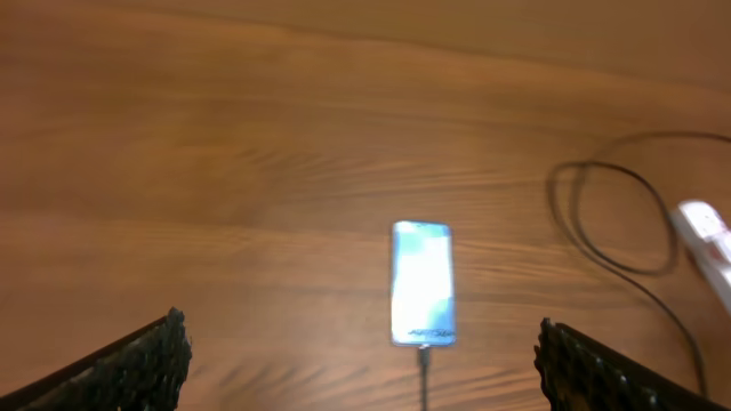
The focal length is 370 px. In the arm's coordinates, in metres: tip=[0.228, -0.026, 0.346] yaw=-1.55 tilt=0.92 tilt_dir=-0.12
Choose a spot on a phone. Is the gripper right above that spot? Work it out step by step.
Phone: at (423, 280)
Spot straight below the gripper: (308, 374)
Gap right in the picture: about 0.137 m
Gap up in the picture: about 0.111 m
Picture right, in the arm's axes = (cos(yaw), sin(yaw)) = (cos(-1.55), sin(-1.55)) = (0.021, -1.000)
Picture up, in the arm's axes = (-sin(yaw), cos(yaw)) = (1.000, 0.021)
Move = gap right * picture right + gap up * picture up = 0.137 * (0.021, -1.000) + 0.111 * (1.000, 0.021) = (0.114, -0.135) m
Goal = tip + move = (0.228, -0.026) + (0.114, -0.135) = (0.342, -0.161) m
Distance to move = sqrt(0.114^2 + (-0.135)^2) = 0.177 m
Lined up (within 0.02 m)? 0.177 >= 0.02, so no
